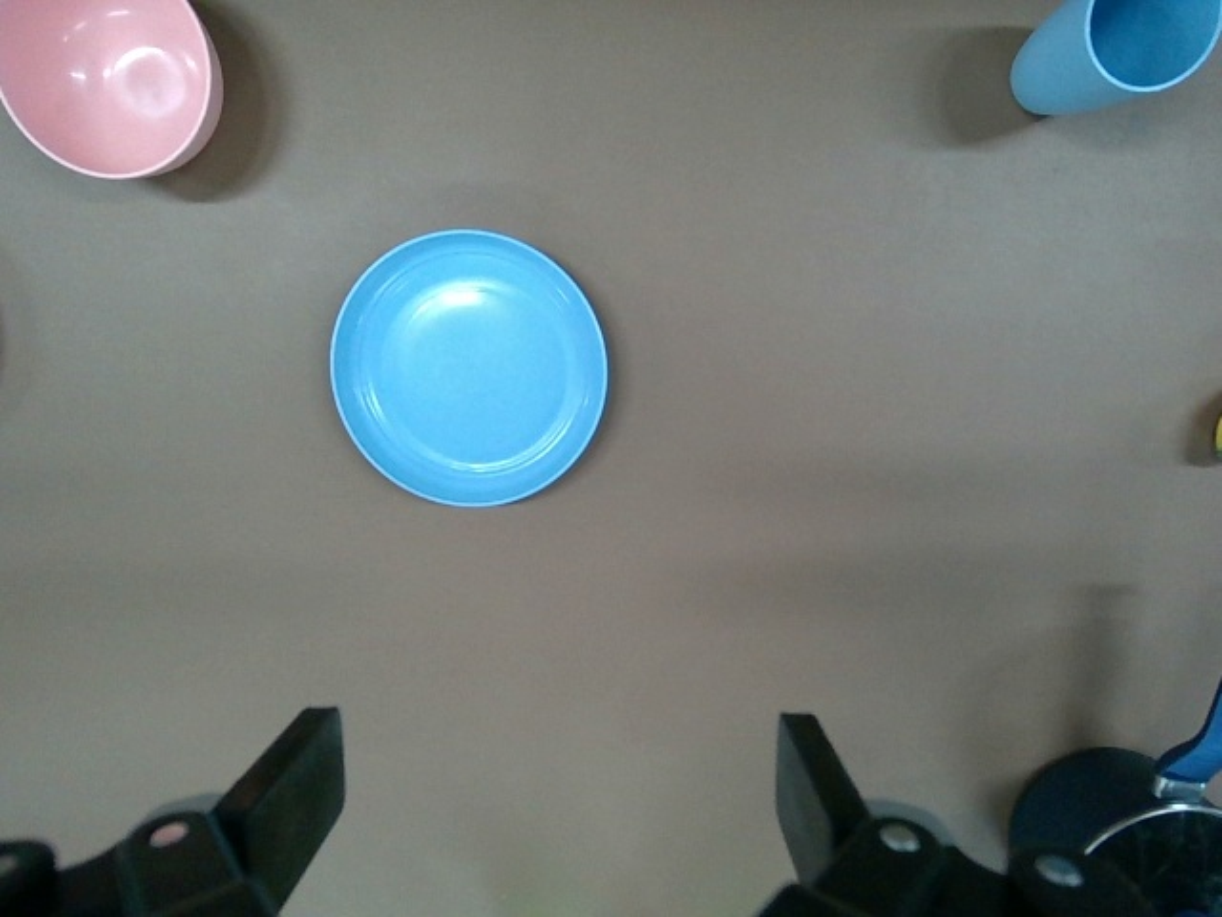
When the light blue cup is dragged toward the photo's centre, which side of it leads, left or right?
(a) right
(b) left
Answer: b
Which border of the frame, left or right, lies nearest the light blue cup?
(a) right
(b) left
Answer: a
